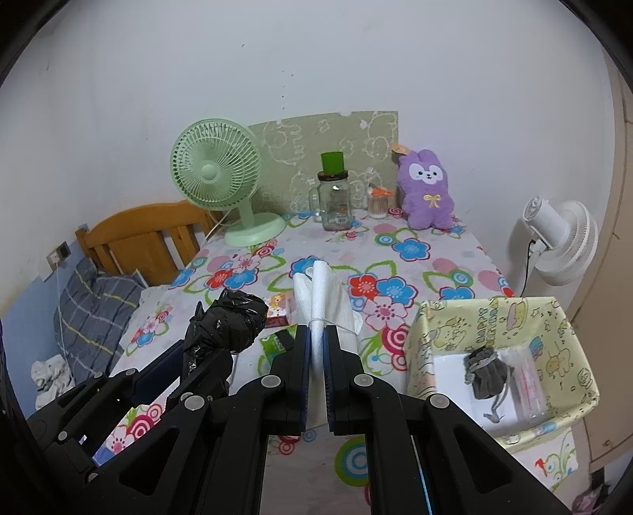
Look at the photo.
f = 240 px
Is the spot at pixel (348,153) farther from the camera than the spot at pixel (217,336), or is it the other way around? That would be the spot at pixel (348,153).
what depth is the spot at pixel (486,142) at 50.7cm.
How much distance separates the camera from the spot at pixel (465,159)? It's about 55.4cm away.
From where the camera stands, is the spot at pixel (217,120) or the spot at pixel (386,326) closer? That would be the spot at pixel (386,326).
What is the distance between the camera and the spot at pixel (222,125)? Around 39.5cm.
What is the Euclidean distance between the spot at pixel (217,120) and the spot at pixel (348,153)? The distance is about 35.8cm.
How far is the spot at pixel (217,336) from the spot at pixel (486,142)? Straight line: 79.1cm.
